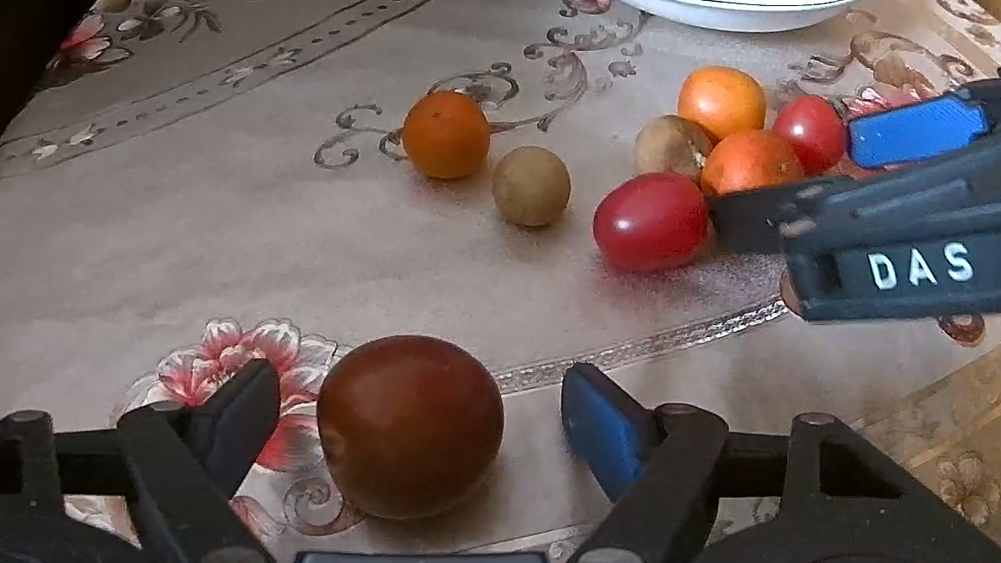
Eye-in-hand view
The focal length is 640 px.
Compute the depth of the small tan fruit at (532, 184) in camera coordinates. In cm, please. 19.7
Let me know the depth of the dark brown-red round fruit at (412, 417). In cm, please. 12.8
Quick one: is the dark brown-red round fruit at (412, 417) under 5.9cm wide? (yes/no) yes
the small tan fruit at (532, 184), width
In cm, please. 2.5
